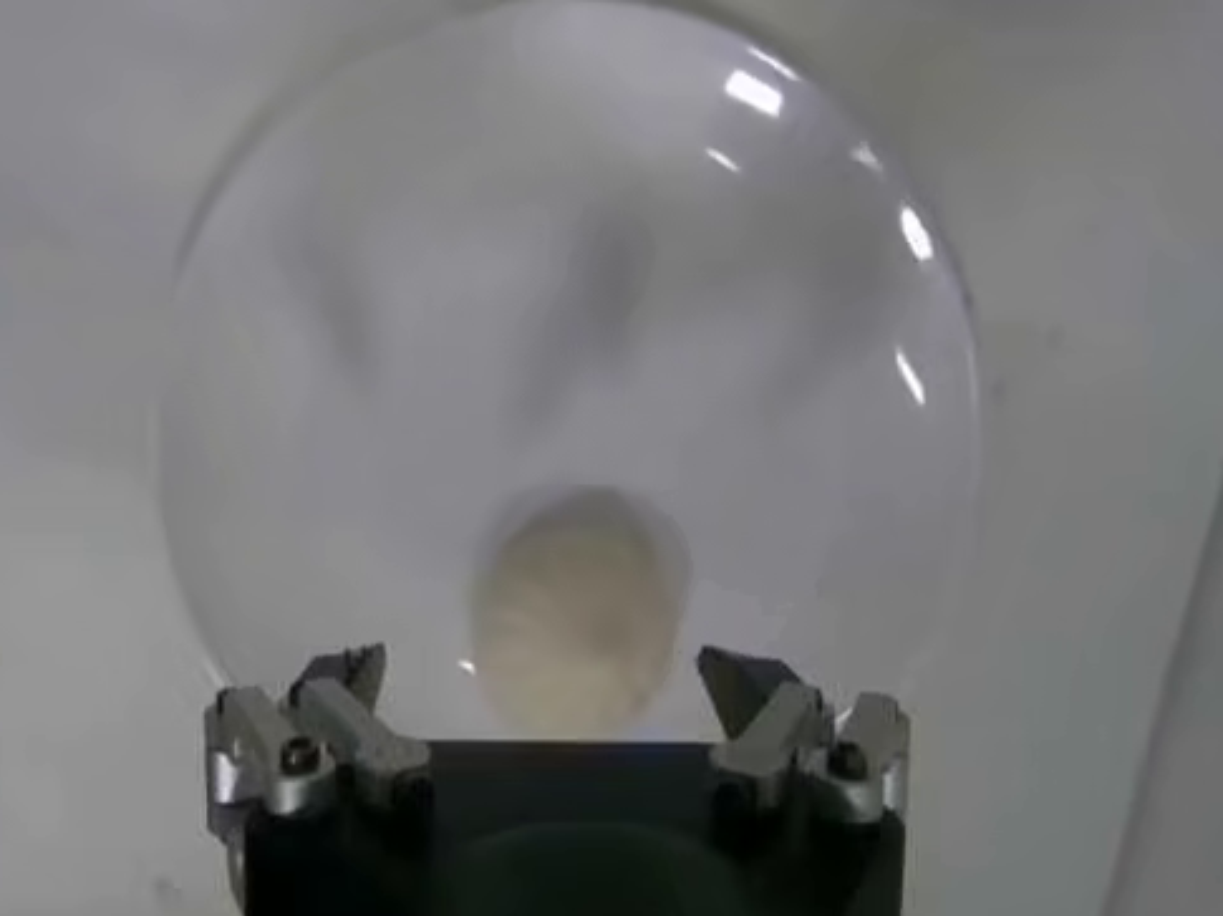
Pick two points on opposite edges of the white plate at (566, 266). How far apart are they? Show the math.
Actual size ~ 30.3 cm
Edge pixels: (177, 369), (972, 369)
Size in pixels = 972 - 177 = 795 px
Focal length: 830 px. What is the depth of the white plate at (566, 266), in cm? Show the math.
Depth = focal length * actual size / size in pixels = 830 * 30.3 / 795 = 31.6 cm
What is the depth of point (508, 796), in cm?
14.8
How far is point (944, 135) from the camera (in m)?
0.332
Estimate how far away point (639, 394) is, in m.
0.322
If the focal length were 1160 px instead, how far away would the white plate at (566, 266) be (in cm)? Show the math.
Depth = focal length * actual size / size in pixels = 1160 * 30.3 / 795 = 44.2 cm
